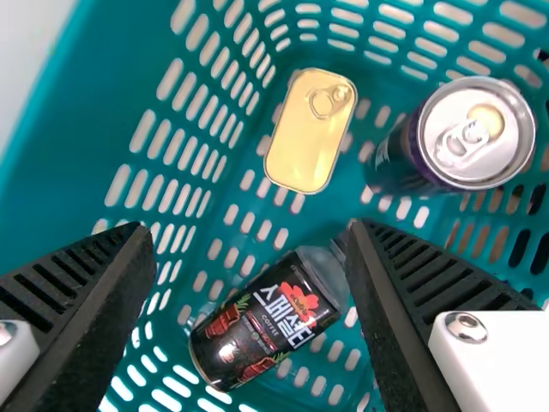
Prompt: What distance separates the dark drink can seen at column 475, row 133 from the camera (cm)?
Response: about 16.3 cm

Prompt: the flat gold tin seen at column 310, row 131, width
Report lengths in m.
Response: about 0.054 m

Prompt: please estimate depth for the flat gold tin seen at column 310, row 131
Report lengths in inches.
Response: about 10.7 in

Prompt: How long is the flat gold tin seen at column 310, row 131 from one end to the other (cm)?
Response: about 10.1 cm

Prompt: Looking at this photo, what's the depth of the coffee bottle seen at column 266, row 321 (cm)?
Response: about 25.2 cm

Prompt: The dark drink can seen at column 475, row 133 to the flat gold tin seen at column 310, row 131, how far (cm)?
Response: about 13.1 cm

